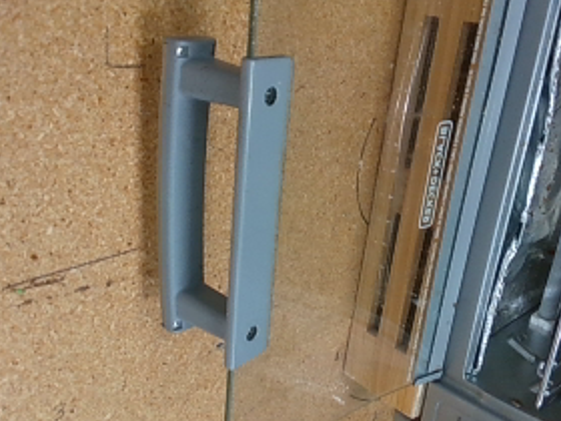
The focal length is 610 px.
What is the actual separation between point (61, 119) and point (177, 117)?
44 millimetres

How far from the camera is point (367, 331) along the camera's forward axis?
422 mm

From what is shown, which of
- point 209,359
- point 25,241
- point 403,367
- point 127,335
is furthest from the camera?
point 403,367

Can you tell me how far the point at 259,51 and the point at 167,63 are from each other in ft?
0.23

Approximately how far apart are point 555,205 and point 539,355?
0.357 ft

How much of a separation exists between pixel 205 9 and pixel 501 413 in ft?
0.95

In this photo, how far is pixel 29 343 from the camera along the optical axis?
0.27 m

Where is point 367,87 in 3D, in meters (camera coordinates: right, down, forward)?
(0.051, -0.073, 0.362)

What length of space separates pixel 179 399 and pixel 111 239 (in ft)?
0.39

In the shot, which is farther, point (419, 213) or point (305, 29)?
point (419, 213)

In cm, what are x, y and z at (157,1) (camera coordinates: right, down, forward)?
(-5.0, -8.5, 25.3)

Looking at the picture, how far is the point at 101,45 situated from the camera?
0.24 m

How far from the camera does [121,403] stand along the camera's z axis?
1.030 ft

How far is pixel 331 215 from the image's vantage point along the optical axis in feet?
1.25

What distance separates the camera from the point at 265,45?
0.30 metres

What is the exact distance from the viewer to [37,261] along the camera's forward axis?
25.5 centimetres

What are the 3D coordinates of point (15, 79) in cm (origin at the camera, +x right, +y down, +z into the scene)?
(-9.6, -4.7, 22.4)

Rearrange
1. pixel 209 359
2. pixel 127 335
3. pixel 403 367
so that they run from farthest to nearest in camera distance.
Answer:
pixel 403 367 > pixel 209 359 > pixel 127 335

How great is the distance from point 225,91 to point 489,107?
172 millimetres

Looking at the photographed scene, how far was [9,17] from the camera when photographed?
216mm

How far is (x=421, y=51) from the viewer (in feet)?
1.16

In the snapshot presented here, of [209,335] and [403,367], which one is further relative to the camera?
[403,367]
